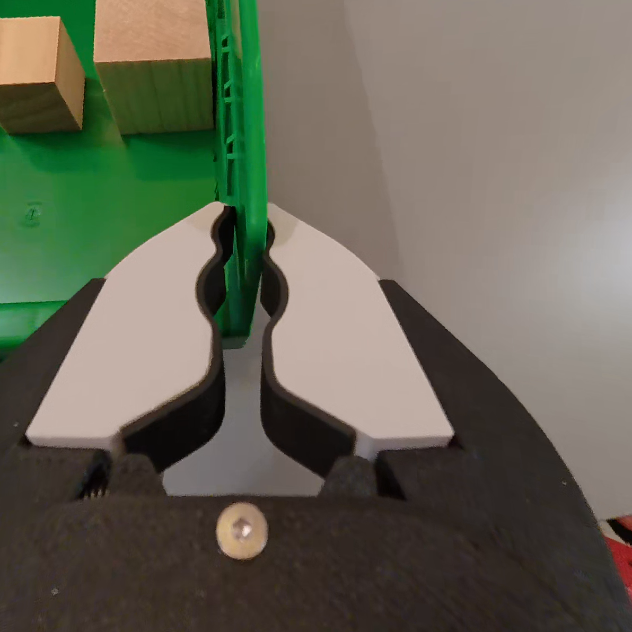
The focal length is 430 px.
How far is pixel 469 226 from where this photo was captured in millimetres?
227

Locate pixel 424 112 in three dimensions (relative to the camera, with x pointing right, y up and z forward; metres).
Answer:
(0.060, 0.119, 0.240)

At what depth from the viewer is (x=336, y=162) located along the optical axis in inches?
8.78

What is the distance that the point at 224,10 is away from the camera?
141 mm

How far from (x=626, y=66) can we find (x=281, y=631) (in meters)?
0.348

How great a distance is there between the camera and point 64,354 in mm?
73

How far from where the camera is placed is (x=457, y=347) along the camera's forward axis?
8.5 cm

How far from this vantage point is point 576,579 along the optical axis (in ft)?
0.199

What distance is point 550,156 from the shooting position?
0.246m

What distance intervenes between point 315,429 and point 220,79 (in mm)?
150

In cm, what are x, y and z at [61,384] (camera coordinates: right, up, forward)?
(-4.3, -1.1, 6.9)

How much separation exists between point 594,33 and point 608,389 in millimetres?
223

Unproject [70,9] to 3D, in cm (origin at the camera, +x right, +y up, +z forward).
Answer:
(-14.8, 18.5, 20.9)

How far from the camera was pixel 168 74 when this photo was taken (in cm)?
16.4

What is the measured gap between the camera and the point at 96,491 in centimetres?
6.2
